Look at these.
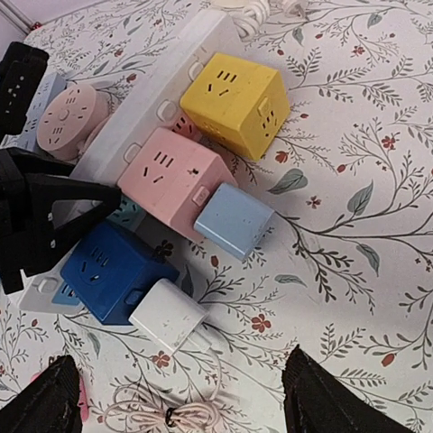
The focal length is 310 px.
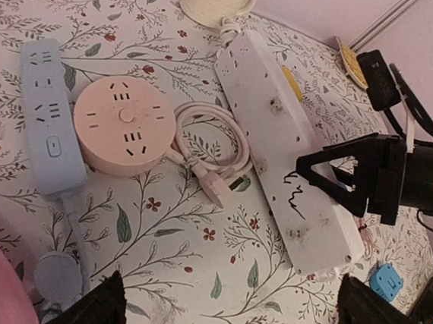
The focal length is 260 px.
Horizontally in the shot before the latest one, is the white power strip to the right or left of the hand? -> left
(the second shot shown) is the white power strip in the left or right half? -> right
